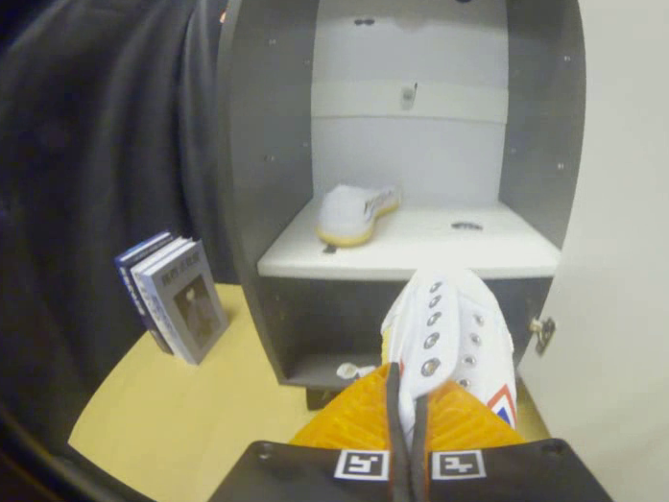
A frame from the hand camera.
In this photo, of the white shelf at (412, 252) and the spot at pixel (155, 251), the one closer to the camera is the white shelf at (412, 252).
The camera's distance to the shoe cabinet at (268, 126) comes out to three hundred twenty-seven millimetres.
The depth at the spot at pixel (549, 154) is three hundred eighteen millimetres.
